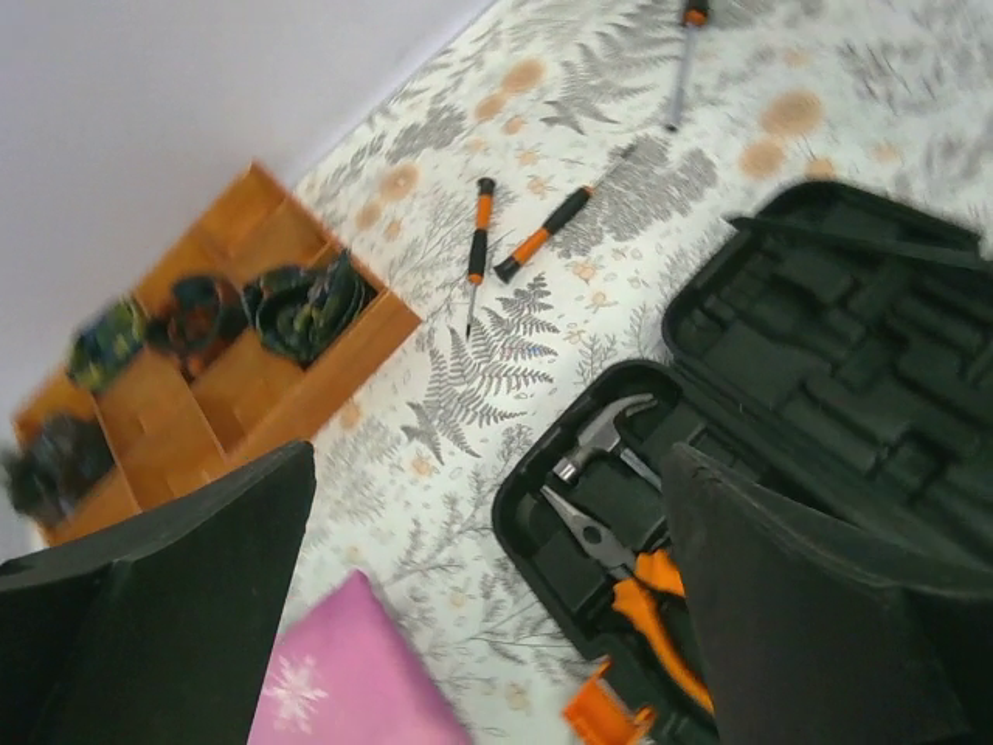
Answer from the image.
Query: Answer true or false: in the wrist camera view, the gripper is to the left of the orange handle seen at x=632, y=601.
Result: True
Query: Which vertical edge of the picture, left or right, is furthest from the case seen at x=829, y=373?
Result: Left
